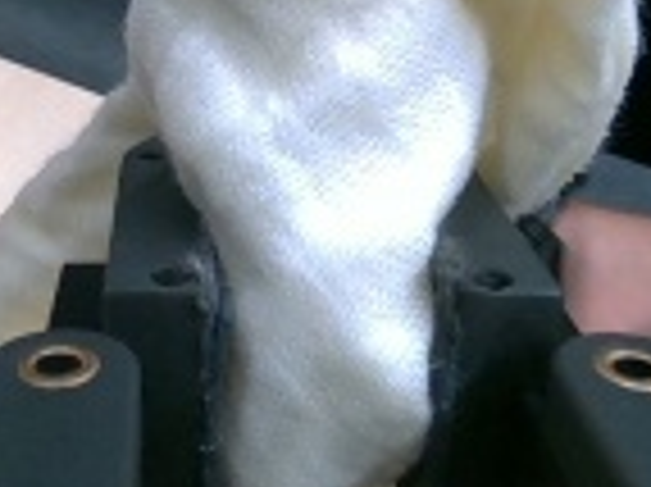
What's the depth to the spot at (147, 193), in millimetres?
Maybe 94mm.

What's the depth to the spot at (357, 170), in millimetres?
Maybe 86mm.

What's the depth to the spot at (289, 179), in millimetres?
Maybe 85mm.

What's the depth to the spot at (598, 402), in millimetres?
Maybe 73mm.

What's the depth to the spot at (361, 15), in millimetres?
Maybe 85mm.

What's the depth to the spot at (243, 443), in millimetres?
Maybe 87mm.

